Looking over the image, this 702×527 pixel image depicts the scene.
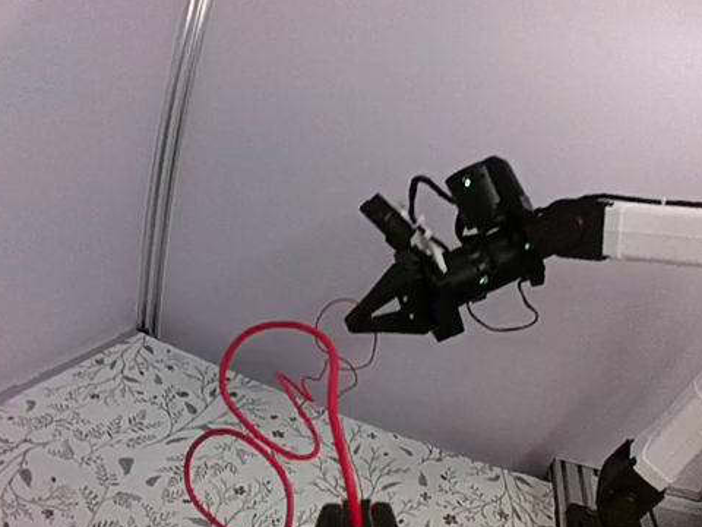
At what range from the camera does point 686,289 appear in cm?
59.6

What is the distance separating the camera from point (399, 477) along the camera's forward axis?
597 millimetres

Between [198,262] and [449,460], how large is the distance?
0.505 metres

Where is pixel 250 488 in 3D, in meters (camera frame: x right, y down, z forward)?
(-0.114, 0.254, 0.520)

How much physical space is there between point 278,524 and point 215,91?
0.625m

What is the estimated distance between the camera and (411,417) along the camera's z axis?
0.748 m

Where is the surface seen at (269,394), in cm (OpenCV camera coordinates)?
(-12.1, 19.5, 72.2)

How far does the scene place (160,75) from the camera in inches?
27.81

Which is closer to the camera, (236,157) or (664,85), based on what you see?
(664,85)

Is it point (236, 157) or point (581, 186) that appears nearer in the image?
point (581, 186)

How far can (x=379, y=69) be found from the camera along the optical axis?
664 millimetres

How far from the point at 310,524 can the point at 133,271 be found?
20.56 inches

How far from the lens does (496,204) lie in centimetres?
48.5

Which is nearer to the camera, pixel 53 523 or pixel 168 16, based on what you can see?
pixel 53 523

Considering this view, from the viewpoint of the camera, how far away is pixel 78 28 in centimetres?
51.8

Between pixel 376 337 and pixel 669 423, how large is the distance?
1.413 ft

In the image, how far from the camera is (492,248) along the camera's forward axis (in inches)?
18.94
